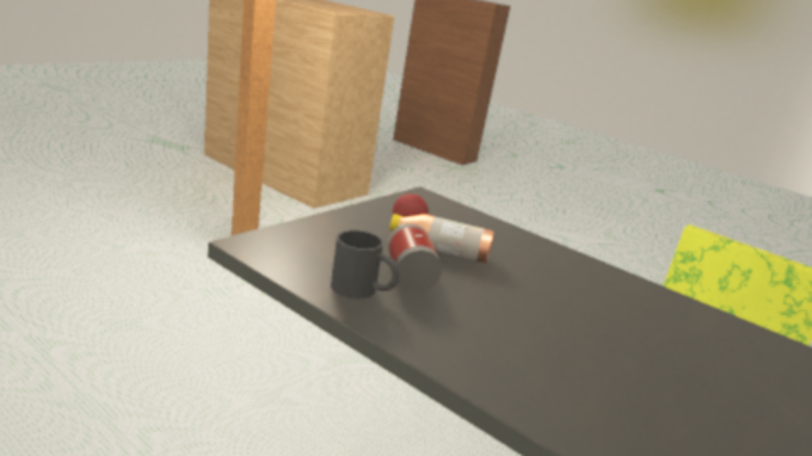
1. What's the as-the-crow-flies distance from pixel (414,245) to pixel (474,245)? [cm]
15.5
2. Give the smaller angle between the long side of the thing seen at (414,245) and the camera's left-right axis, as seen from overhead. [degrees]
81
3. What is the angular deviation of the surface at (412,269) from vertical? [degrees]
0
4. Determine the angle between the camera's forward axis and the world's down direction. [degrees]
68
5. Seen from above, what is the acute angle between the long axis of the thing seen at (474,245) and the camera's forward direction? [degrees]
79
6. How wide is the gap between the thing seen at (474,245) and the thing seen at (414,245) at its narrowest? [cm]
1.0
